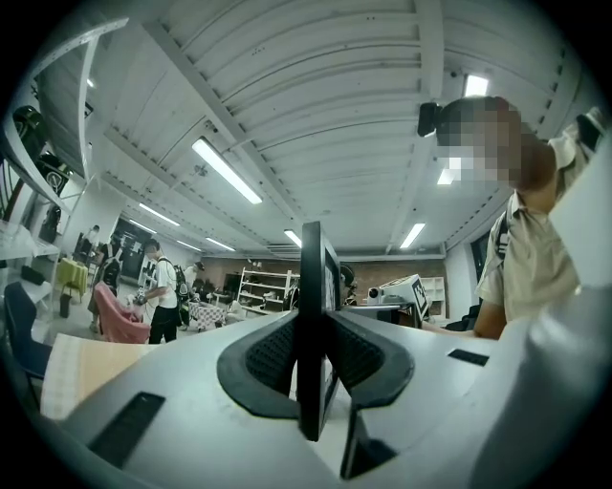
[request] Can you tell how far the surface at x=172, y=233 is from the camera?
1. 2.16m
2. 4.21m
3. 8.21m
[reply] 2
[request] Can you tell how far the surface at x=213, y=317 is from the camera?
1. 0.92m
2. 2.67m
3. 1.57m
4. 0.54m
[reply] 2
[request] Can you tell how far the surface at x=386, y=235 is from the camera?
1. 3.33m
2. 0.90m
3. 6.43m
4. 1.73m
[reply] 1
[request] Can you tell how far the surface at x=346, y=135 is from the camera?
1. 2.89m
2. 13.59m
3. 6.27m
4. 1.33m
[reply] 4
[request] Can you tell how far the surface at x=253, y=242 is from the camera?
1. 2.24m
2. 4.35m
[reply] 2
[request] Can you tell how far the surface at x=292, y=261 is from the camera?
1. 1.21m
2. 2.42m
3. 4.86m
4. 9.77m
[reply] 3
